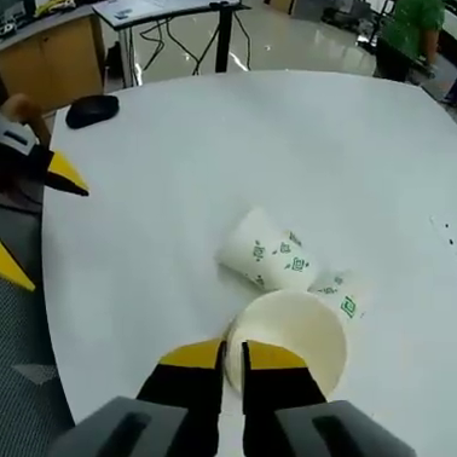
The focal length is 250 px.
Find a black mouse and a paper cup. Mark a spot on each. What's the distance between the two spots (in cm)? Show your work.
Black mouse: at (88, 111), depth ≈ 34.8 cm
Paper cup: at (262, 252), depth ≈ 21.4 cm
Difference across the image ≈ 33.5 cm
Depth difference = 34.8 - 21.4 = 13.4 cm
Distance = √(difference across the image² + depth difference²) = √(33.5² + 13.4²) = 36.1 cm
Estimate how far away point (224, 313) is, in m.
0.243
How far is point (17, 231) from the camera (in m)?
0.223
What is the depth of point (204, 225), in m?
0.292
